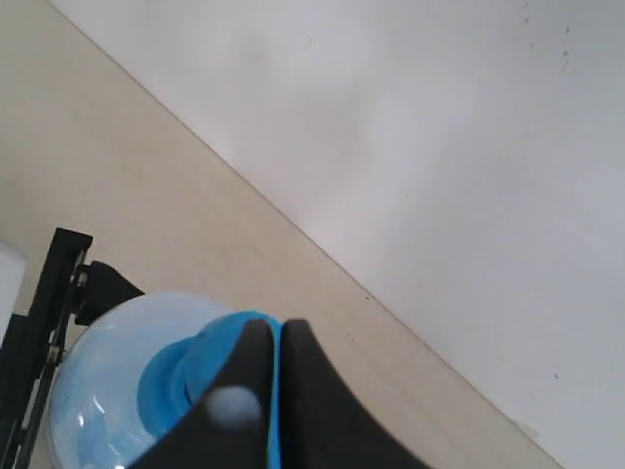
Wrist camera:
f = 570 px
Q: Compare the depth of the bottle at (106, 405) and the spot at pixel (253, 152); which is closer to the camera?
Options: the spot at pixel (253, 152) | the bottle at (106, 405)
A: the bottle at (106, 405)
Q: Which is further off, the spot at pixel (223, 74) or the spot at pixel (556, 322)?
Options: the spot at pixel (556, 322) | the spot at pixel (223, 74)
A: the spot at pixel (223, 74)
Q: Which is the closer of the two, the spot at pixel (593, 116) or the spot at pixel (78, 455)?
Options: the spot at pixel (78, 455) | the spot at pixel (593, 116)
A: the spot at pixel (78, 455)
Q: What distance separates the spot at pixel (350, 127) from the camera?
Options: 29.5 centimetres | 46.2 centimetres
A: 46.2 centimetres
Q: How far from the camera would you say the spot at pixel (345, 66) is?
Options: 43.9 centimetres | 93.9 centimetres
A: 43.9 centimetres
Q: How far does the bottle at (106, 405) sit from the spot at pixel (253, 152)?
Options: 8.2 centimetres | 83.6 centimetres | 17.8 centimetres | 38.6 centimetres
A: 38.6 centimetres
